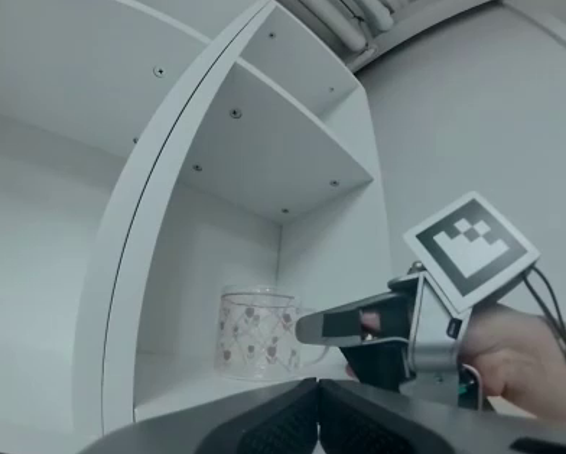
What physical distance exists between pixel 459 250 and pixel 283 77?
560 millimetres

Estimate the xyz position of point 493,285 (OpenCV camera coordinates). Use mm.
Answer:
(110, 26, 81)

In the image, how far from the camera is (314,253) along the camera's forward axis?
394mm

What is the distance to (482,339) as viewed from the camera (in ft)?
0.283

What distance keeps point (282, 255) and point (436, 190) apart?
21.02 inches

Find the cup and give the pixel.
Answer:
(254, 333)

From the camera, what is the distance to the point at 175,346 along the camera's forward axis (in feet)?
0.959

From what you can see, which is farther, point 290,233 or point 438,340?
point 290,233

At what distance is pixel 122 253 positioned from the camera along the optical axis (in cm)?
10.3

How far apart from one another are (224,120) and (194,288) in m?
0.254

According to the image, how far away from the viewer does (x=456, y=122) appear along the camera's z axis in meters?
0.617

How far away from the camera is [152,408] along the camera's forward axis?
0.277 ft

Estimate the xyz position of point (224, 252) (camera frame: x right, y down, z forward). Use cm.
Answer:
(-10.9, 4.5, 40.2)

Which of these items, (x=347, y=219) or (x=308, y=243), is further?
(x=308, y=243)

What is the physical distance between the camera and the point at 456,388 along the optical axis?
77 mm

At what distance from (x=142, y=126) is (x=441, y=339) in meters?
0.400

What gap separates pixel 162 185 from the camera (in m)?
0.128

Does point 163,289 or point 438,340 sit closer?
point 438,340
